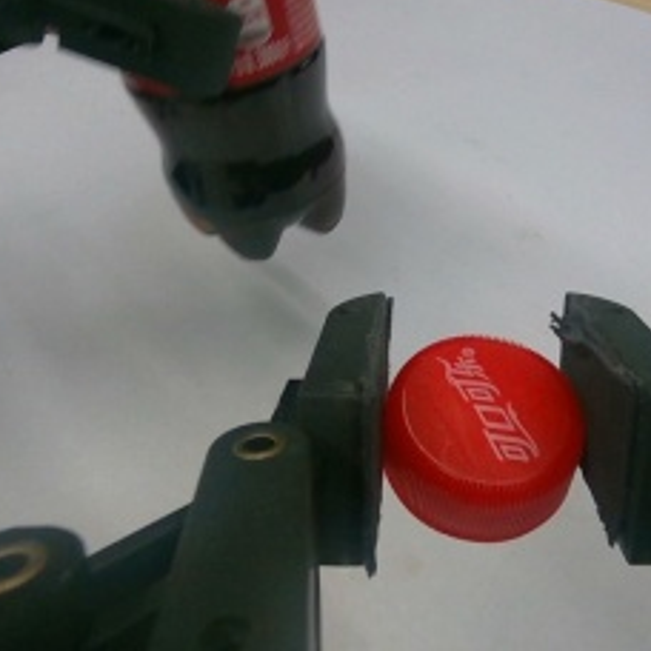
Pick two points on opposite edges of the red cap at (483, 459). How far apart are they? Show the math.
Physical span ≈ 2.5 cm
Edge pixels: (483, 338), (483, 541)
Span in the image = 541 - 338 = 203 px
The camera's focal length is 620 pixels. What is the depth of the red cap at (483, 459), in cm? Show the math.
Depth = focal length * physical span / span in the image = 620 * 2.5 / 203 = 7.6 cm
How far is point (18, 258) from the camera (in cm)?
30.7
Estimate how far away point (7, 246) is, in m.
0.314
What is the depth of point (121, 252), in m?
0.304
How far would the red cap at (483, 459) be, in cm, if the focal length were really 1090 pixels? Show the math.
Depth = focal length * physical span / span in the image = 1090 * 2.5 / 203 = 13.4 cm
